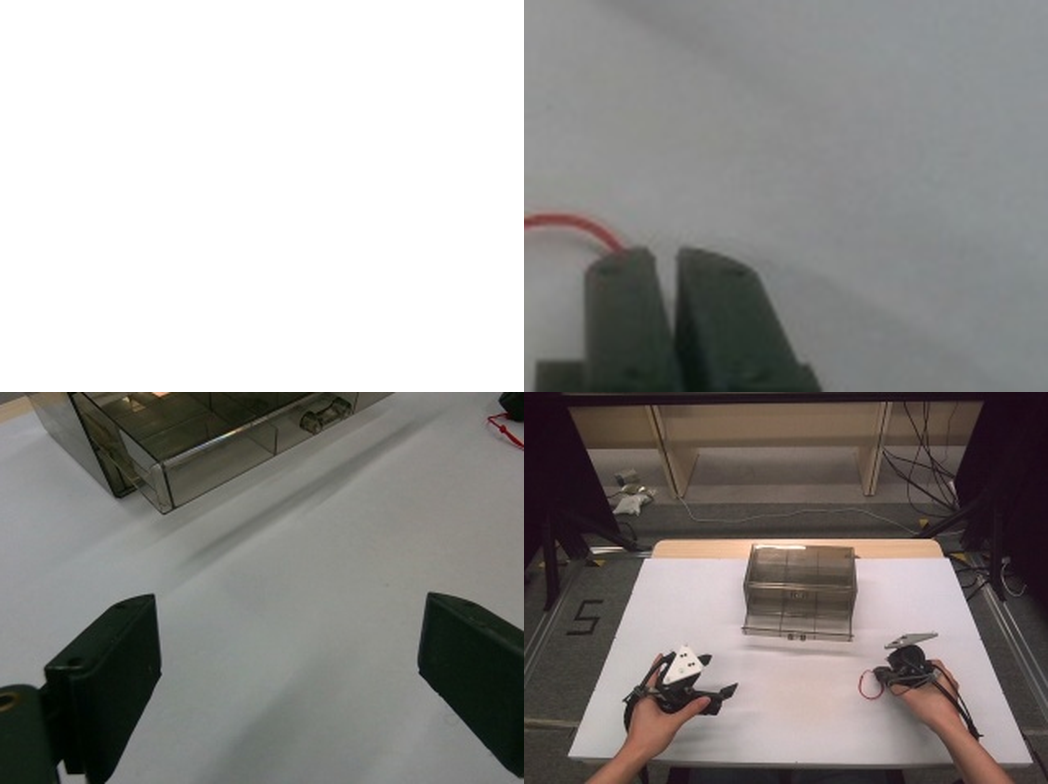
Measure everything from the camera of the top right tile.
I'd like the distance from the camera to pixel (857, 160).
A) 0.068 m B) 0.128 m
B)
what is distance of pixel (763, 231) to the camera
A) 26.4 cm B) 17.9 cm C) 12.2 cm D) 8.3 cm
C)
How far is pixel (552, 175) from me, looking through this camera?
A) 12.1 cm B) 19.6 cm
A)
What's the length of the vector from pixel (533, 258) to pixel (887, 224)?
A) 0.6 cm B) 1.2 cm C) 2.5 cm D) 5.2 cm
D)
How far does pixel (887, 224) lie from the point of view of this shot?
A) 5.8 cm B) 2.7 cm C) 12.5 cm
C)
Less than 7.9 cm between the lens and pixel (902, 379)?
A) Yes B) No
B)
